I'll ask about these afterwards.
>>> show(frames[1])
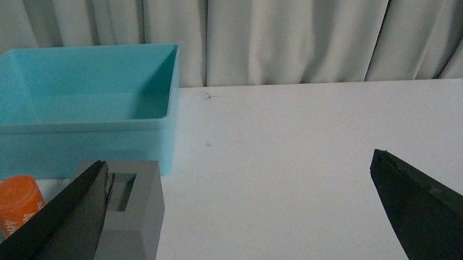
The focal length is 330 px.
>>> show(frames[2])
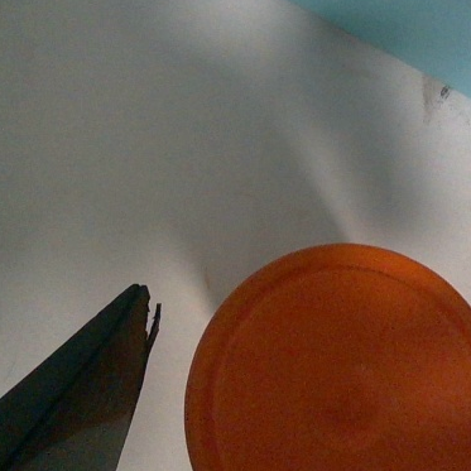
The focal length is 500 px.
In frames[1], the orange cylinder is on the left.
